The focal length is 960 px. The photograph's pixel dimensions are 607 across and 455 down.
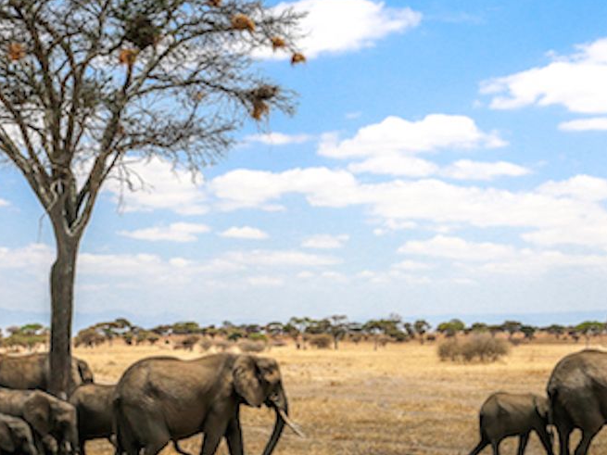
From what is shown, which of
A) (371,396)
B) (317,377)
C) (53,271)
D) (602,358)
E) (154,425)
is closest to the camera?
(154,425)

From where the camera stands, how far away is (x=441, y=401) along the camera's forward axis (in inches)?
1227

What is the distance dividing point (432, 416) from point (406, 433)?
13.0 feet

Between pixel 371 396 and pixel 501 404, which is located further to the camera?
pixel 371 396

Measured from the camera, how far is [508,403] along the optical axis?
17436mm

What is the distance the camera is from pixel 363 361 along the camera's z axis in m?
60.6

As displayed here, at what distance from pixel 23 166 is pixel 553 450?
12.3 meters

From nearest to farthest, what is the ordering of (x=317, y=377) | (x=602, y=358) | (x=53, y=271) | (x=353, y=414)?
(x=602, y=358)
(x=53, y=271)
(x=353, y=414)
(x=317, y=377)

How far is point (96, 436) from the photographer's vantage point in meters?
16.9

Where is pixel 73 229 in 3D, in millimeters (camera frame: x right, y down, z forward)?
(-4993, 35, 20776)

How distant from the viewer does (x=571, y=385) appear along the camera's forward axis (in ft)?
54.3

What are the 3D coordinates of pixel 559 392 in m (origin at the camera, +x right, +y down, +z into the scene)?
(4.37, 2.81, 16.63)

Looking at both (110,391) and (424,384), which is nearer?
(110,391)

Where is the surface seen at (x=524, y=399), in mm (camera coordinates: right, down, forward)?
(4009, 3112, 17627)

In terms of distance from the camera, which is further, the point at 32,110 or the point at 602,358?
the point at 32,110

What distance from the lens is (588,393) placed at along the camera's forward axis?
16527 mm

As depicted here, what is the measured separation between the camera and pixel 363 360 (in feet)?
208

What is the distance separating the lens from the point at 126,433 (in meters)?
14.5

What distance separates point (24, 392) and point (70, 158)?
22.8ft

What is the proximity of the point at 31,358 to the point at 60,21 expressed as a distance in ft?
23.9

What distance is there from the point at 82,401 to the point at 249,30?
975 cm

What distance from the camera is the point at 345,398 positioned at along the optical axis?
32757 mm

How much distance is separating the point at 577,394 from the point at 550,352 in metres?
59.4
